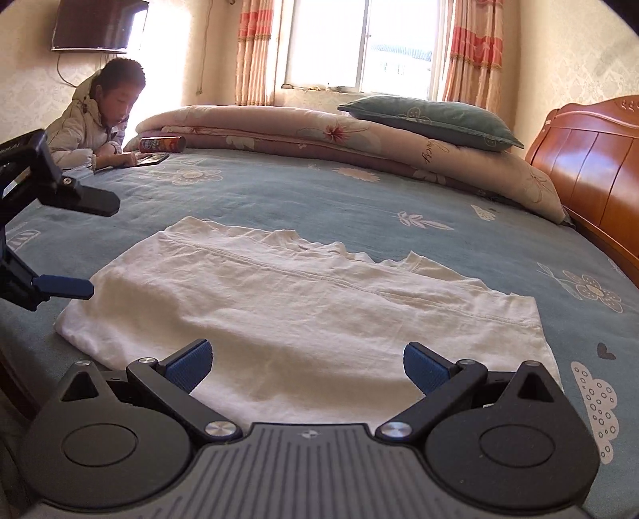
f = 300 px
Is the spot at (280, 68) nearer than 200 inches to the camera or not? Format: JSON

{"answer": true}

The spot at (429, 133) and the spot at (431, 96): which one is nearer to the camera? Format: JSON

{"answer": "spot at (429, 133)"}

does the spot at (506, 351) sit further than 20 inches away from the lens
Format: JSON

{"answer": false}

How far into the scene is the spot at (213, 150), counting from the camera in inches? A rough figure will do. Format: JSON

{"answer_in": 43}

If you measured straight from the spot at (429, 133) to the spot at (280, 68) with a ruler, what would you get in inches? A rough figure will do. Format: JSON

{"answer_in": 83}

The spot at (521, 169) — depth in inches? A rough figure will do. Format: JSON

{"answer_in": 33}

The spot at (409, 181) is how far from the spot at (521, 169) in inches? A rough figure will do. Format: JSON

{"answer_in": 18}

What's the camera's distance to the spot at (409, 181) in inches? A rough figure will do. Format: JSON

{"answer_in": 36}

